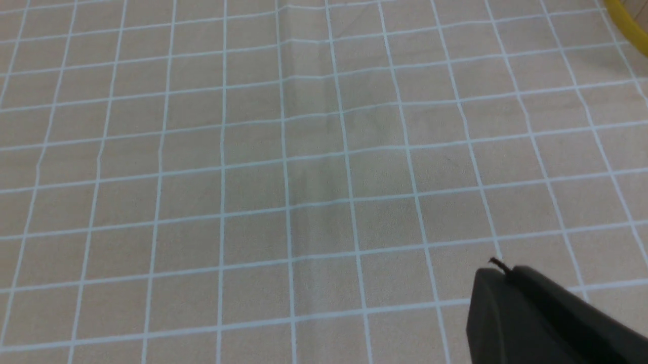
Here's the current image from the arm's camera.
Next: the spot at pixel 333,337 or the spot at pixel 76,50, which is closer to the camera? spot at pixel 333,337
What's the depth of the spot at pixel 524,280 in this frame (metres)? 0.104
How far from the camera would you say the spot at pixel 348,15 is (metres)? 0.405
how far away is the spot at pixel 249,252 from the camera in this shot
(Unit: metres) 0.312
